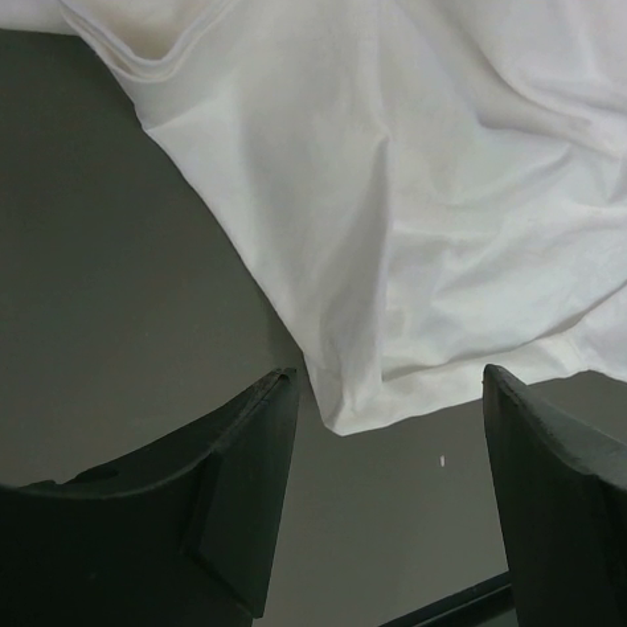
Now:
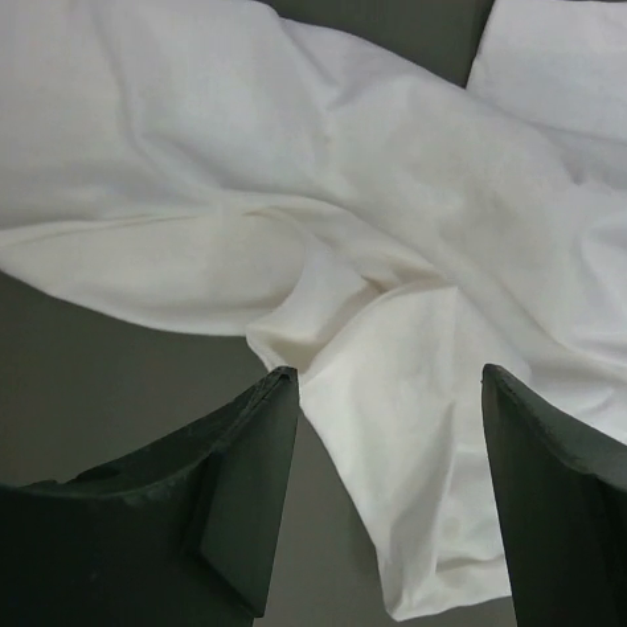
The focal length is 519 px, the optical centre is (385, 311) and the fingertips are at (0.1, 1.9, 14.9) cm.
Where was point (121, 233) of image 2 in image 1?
out of view
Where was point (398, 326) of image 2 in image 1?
[302, 21]
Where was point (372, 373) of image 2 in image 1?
[271, 107]
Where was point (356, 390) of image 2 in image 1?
[252, 139]
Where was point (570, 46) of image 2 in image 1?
out of view
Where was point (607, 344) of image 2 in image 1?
[562, 91]
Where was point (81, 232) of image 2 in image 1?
out of view
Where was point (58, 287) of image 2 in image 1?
out of view
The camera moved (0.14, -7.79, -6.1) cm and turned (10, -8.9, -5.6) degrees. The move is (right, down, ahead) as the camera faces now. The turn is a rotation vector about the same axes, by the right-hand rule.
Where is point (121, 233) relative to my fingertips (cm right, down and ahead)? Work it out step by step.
Same point in image 1: out of view, so can't triangulate
Estimated depth ≈ 24.4 cm
Right of the camera ≈ -12.6 cm
Down from the camera ≈ -3.7 cm
From the fingertips = (right, down, depth) - fingertips = (-12.6, -3.7, 24.4) - (0.1, 1.9, 14.9) = (-12.7, -5.6, 9.5) cm
Would the fingertips close on that exact spot? no
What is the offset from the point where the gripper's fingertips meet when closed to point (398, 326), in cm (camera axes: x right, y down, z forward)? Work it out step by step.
Same point in image 1: (302, 21)
Lens distortion: small
Corrected for the turn = (302, 21) rotated by (-10, 8.9, 5.6) degrees = (409, 130)
Shift in y = 130 - 326 = -196 px
Pixels from centre = 130 - 311 = -181 px
Depth = (focal length × move down - pixels from centre × move ahead) / shift = (519 × (-7.79) - (-181) × (-6.1)) / (-196) = (-4043.01 - 1104.1) / (-196) = -5147.11 / (-196) = 26.3 cm
Right of the camera = (x - centre x) × depth / focal length = (398 - 385) × 26.3 / 519 = 0.7 cm
Down from the camera = (y - centre y) × depth / focal length = (326 - 311) × 26.3 / 519 = 0.8 cm
From the fingertips = (right, down, depth) - fingertips = (0.7, 0.8, 26.3) - (0.1, 1.9, 14.9) = (0.6, -1.1, 11.4) cm
Would the fingertips close on that exact spot? no
